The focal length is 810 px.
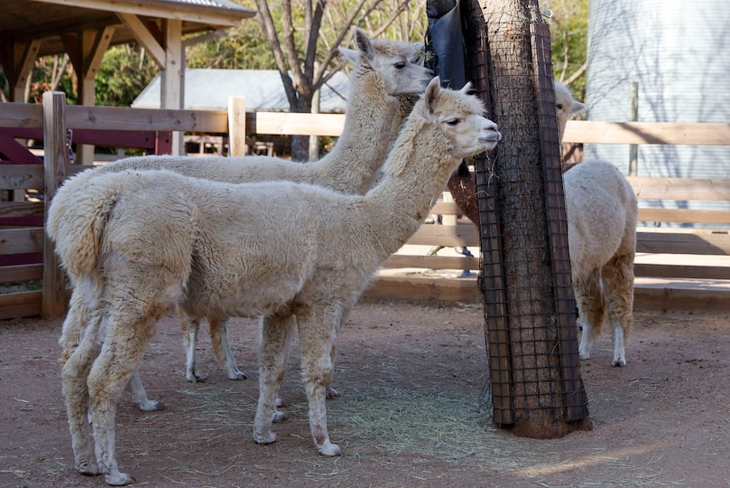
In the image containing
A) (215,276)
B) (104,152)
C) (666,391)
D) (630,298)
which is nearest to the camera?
(215,276)

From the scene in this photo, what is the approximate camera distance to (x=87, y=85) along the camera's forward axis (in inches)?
538

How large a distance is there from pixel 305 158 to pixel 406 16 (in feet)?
17.0

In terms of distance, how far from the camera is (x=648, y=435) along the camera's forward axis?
15.2 ft

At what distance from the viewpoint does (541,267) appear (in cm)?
473

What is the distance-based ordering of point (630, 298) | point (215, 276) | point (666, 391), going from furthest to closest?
point (630, 298) > point (666, 391) > point (215, 276)

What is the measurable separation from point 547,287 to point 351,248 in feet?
4.06

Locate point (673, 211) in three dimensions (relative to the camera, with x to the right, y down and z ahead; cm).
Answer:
(343, -36, 895)

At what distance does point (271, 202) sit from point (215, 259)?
0.47m

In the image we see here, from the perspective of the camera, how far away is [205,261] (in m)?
3.89

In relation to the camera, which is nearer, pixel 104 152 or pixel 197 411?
pixel 197 411

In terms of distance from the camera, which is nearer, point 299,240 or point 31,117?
point 299,240

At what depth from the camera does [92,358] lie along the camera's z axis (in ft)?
12.6

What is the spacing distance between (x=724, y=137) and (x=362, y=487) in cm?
632

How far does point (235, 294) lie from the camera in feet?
13.1

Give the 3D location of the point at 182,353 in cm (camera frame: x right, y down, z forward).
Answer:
(-154, 93, 683)

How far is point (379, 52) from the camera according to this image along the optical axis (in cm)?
583

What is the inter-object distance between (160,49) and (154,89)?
52.6ft

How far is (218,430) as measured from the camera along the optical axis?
4.71 meters

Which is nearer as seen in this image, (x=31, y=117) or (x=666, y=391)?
(x=666, y=391)

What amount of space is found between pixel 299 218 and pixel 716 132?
5868 millimetres

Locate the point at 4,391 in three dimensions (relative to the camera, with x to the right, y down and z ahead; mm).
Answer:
(-2421, 992, 5422)

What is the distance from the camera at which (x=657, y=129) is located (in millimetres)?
8468
